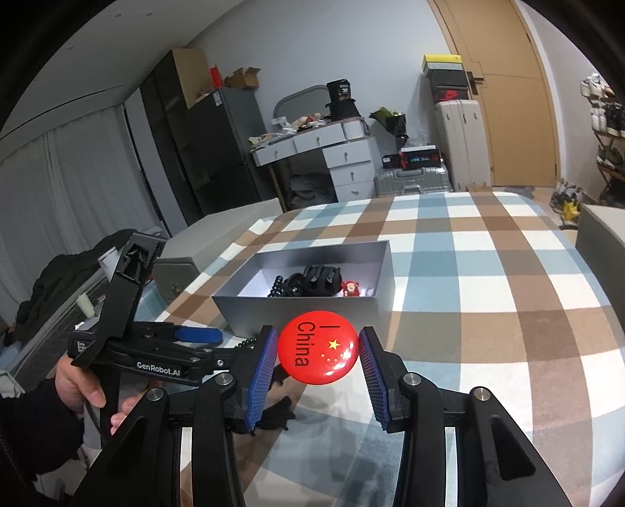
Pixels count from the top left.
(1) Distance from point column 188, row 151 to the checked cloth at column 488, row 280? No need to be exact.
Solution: 9 feet
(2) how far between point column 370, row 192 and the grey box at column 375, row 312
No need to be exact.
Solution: 5 feet
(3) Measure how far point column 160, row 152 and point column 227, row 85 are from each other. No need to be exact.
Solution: 4 feet
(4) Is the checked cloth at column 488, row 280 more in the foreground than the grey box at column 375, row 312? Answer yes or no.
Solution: no
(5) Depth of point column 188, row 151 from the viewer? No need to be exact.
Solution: 7 feet
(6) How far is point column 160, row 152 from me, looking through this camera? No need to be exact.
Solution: 7 feet
